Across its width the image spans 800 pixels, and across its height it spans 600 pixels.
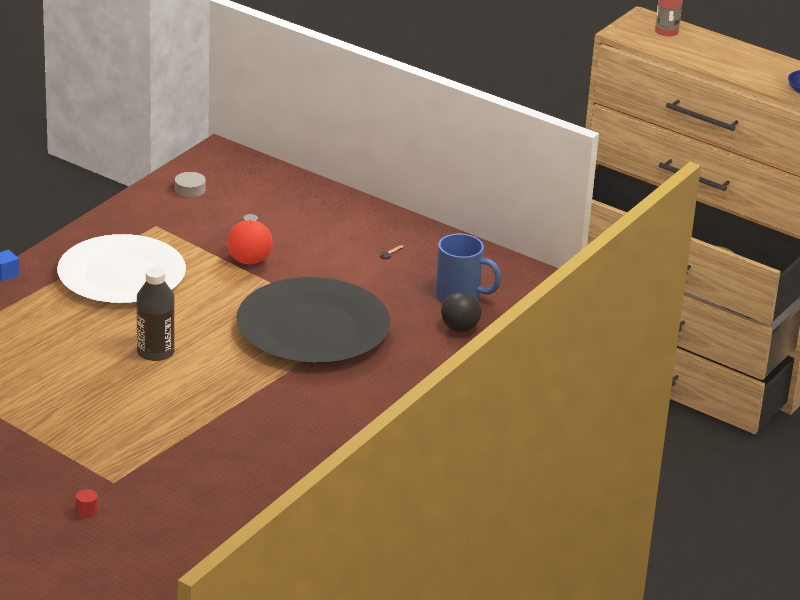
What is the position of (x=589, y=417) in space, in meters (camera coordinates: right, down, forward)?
(0.297, 0.184, 3.890)

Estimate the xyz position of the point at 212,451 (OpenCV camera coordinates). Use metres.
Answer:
(-0.278, 0.224, 3.677)

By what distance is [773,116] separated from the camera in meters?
5.149

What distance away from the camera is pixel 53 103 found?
6175 mm

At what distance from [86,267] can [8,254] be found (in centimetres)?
12.9

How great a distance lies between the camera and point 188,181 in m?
4.290

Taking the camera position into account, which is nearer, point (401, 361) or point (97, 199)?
point (401, 361)

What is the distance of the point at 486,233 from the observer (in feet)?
13.808

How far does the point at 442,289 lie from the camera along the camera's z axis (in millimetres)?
4031

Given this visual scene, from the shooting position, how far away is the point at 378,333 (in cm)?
393.0

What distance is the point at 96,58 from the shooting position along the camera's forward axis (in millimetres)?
6017

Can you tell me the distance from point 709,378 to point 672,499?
328 millimetres

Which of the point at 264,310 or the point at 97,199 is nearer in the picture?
the point at 264,310

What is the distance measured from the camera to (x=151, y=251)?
4113mm

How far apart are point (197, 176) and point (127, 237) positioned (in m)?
0.225

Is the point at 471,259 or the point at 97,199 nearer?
the point at 471,259

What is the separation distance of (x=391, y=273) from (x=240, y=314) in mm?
297
